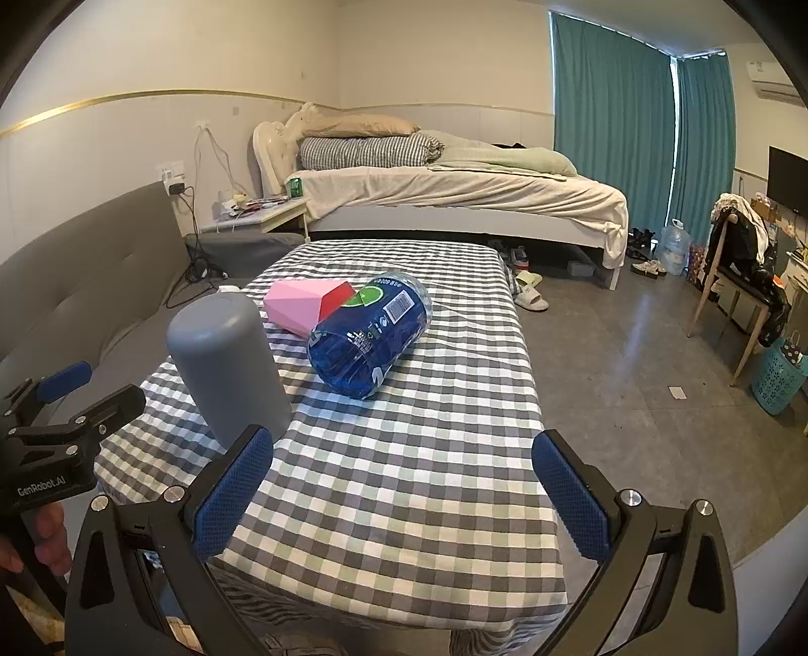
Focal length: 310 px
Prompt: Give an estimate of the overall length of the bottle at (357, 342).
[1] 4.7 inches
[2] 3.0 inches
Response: [1] 4.7 inches

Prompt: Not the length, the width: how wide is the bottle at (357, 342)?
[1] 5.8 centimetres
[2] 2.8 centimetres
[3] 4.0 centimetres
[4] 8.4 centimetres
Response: [1] 5.8 centimetres

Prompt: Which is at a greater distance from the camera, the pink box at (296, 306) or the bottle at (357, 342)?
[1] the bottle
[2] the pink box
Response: [2] the pink box

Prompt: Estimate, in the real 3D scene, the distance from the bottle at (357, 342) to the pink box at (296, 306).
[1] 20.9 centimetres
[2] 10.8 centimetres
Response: [2] 10.8 centimetres

